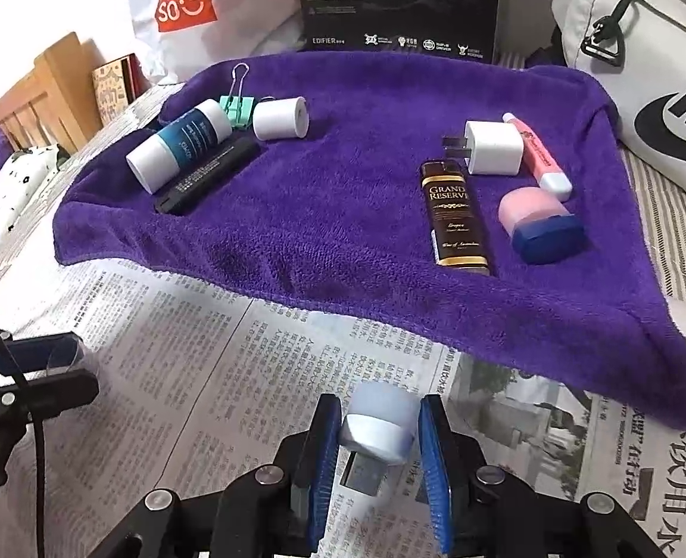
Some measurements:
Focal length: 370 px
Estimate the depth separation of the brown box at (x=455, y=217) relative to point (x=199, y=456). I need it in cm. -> 3.6
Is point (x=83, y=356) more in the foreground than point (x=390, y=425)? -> No
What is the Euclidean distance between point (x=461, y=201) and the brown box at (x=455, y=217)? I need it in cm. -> 1.2
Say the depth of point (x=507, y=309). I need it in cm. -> 11.3
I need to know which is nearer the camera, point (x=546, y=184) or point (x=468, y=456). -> point (x=468, y=456)
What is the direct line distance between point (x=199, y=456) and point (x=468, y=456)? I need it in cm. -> 10.6
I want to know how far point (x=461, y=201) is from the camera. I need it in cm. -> 17.0
